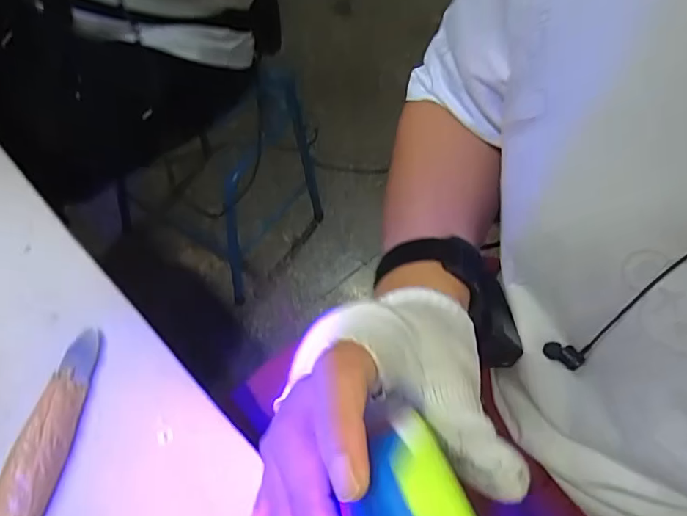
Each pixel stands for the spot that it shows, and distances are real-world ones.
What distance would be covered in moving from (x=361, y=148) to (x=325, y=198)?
192 millimetres

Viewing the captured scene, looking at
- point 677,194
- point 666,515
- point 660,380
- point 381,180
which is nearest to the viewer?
point 677,194

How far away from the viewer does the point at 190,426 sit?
0.344 m

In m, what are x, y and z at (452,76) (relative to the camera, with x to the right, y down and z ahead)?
(0.079, -0.131, 0.374)

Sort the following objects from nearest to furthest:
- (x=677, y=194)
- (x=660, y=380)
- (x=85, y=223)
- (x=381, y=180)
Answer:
(x=677, y=194), (x=660, y=380), (x=85, y=223), (x=381, y=180)

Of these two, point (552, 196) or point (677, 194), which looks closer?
point (677, 194)

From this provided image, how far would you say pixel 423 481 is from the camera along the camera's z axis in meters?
0.166

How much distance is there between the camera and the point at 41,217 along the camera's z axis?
1.416ft

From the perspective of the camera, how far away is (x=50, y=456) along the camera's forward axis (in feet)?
1.029

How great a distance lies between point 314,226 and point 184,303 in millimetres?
402

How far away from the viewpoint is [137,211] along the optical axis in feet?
3.952

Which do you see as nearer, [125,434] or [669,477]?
[669,477]

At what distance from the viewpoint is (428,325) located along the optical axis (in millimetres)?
236

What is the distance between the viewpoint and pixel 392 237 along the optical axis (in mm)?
438

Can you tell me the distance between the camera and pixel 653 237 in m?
0.247

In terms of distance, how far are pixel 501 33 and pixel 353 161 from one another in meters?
1.162

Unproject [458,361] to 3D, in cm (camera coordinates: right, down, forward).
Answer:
(5.5, 4.9, 23.4)

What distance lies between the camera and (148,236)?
1209mm

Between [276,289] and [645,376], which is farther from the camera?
[276,289]

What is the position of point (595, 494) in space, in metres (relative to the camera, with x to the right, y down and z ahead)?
(0.177, 0.166, 0.339)

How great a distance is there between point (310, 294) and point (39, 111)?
69.8cm

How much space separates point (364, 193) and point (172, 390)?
113.7 cm

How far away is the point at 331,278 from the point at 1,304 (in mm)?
910
